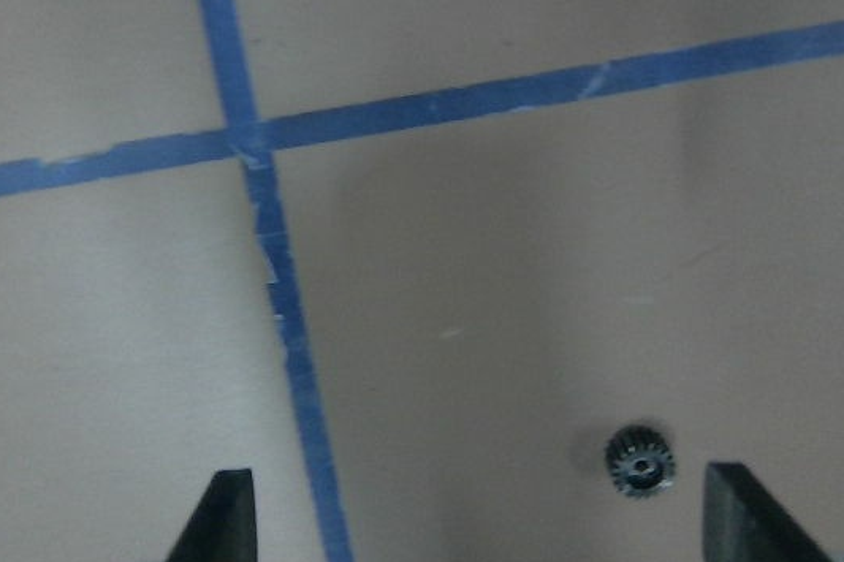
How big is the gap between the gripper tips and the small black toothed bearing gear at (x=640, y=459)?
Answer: Distance is 11.3cm.
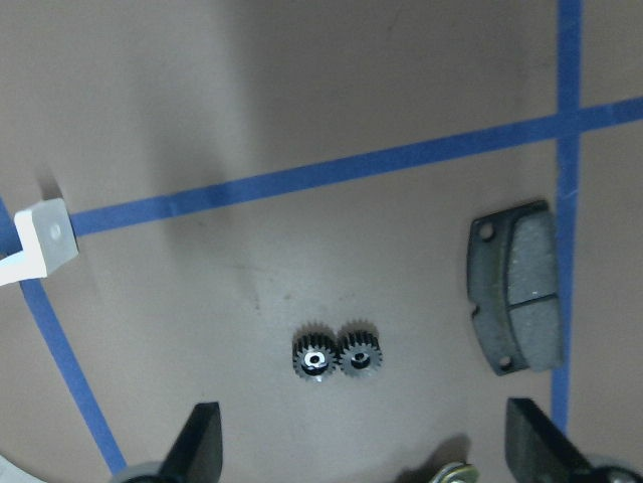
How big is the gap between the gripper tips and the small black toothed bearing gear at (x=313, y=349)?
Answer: Distance is 6.4cm.
